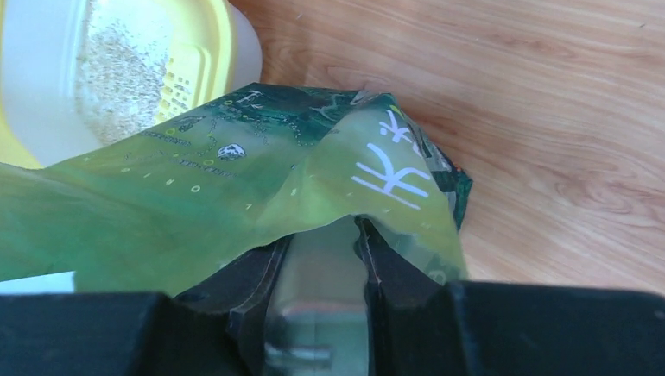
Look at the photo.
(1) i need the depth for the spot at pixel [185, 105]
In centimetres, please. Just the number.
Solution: 29.6
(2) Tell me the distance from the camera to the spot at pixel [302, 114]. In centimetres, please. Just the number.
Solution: 22.6
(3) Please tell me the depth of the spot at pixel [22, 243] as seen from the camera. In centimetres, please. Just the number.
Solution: 11.7
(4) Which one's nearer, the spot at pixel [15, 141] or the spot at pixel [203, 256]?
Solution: spot at pixel [203, 256]
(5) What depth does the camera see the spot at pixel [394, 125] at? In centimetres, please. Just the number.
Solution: 17.7
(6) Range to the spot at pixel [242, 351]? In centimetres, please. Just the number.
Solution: 6.0
